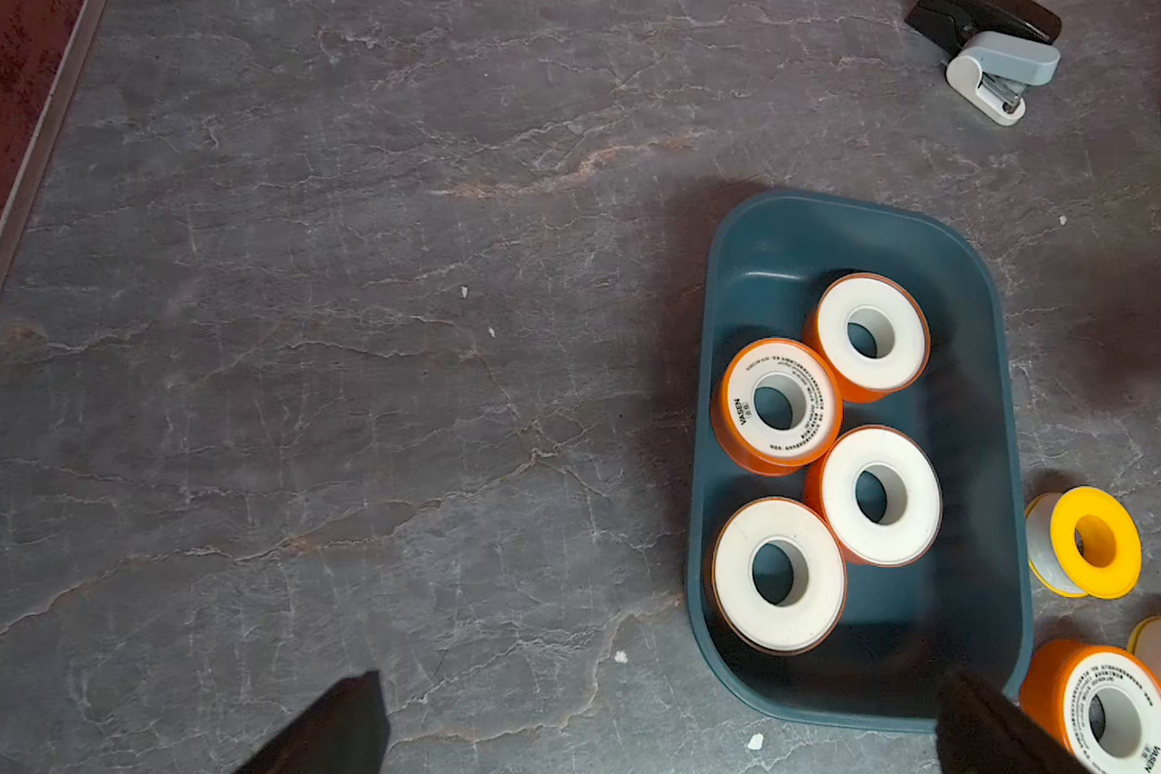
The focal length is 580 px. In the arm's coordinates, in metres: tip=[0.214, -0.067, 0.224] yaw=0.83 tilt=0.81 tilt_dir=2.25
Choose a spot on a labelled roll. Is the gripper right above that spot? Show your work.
Labelled roll: pixel (886, 541)
Where the gripper would land: (594, 622)
Error right in the picture ~ 0.152 m
Error up in the picture ~ 0.037 m
Picture right, in the arm's axes = (cos(yaw), sin(yaw)) = (cos(0.83), sin(0.83)) = (0.675, 0.738)
Picture up, in the arm's axes = (-sin(yaw), cos(yaw)) = (-0.738, 0.675)
Move = error right * picture right + error up * picture up = 0.152 * (0.675, 0.738) + 0.037 * (-0.738, 0.675) = (0.075, 0.137) m
Target = tip + move = (0.214, -0.067) + (0.075, 0.137) = (0.289, 0.070) m
Length of the move = sqrt(0.075**2 + 0.137**2) = 0.156 m
Lined up (within 0.02 m)? 0.156 >= 0.02, so no
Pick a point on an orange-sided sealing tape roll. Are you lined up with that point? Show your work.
Orange-sided sealing tape roll: pixel (1079, 680)
Where the gripper would land: (594, 622)
Error right in the picture ~ 0.256 m
Error up in the picture ~ -0.029 m
Picture right, in the arm's axes = (cos(yaw), sin(yaw)) = (cos(0.83), sin(0.83)) = (0.675, 0.738)
Picture up, in the arm's axes = (-sin(yaw), cos(yaw)) = (-0.738, 0.675)
Move = error right * picture right + error up * picture up = 0.256 * (0.675, 0.738) + (-0.029) * (-0.738, 0.675) = (0.194, 0.169) m
Target = tip + move = (0.214, -0.067) + (0.194, 0.169) = (0.408, 0.102) m
Length of the move = sqrt(0.194**2 + 0.169**2) = 0.257 m
Lined up (within 0.02 m)? 0.257 >= 0.02, so no
